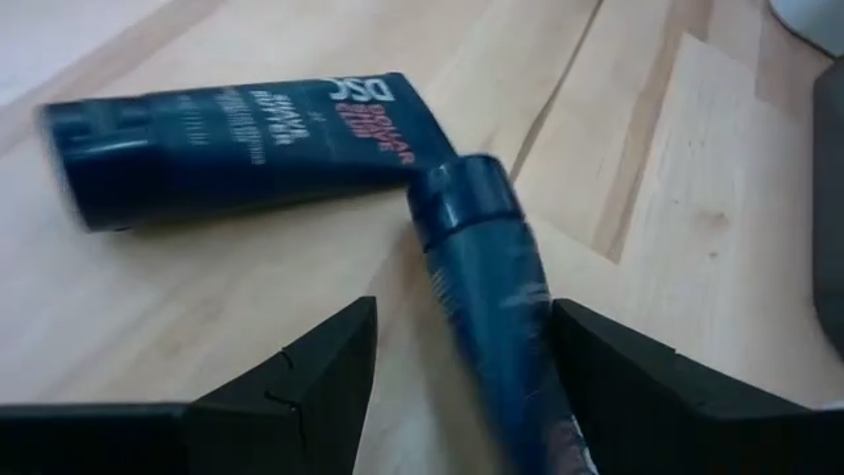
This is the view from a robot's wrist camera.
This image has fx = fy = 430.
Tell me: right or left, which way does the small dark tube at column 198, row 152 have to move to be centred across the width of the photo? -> right
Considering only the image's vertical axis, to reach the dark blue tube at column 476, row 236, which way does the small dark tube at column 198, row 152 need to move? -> down
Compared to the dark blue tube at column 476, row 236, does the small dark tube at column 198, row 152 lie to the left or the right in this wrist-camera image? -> left
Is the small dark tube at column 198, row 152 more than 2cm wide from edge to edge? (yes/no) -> yes
